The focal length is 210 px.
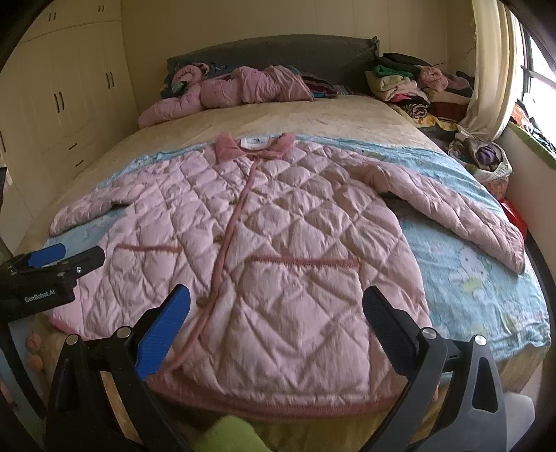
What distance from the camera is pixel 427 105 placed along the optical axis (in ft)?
3.628

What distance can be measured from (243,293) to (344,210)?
20.0 centimetres

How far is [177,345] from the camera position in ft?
0.618

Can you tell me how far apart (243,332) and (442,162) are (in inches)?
28.48

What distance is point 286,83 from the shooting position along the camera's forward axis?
113.2 cm

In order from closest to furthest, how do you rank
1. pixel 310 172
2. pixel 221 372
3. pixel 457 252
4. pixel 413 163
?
pixel 221 372 < pixel 457 252 < pixel 310 172 < pixel 413 163

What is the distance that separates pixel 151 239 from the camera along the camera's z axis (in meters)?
0.301

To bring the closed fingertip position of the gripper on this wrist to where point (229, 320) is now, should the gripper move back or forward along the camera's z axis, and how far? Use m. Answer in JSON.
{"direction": "forward", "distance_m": 0.074}

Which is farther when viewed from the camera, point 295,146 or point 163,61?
point 163,61

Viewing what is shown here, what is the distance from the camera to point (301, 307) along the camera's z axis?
207 mm

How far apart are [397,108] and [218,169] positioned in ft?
4.740

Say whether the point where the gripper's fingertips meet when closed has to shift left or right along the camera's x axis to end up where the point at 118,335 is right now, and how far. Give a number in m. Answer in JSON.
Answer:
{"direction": "left", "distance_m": 0.063}

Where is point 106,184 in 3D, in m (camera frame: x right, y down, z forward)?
(-0.634, -0.162, 0.595)

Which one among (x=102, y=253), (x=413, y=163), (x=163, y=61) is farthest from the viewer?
(x=163, y=61)

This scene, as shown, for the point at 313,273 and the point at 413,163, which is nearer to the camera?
the point at 313,273

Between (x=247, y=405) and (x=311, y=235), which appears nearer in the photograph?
(x=247, y=405)

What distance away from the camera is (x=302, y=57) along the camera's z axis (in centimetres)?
146.9

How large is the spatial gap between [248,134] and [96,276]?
0.676 m

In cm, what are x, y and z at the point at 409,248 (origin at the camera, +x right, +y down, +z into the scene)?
(18.5, 2.8, 25.5)

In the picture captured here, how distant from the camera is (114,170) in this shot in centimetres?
71.7

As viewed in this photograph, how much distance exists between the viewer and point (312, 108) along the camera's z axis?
1052mm

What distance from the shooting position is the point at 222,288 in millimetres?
236

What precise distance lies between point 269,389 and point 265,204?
0.273m

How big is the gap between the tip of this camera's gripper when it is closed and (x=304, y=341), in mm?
88

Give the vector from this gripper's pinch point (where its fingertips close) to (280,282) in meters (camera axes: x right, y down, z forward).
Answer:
(0.004, 0.024, 0.102)

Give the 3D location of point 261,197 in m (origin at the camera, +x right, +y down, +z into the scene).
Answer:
(-0.026, -0.055, 0.376)

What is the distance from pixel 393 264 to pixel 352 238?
6.7 centimetres
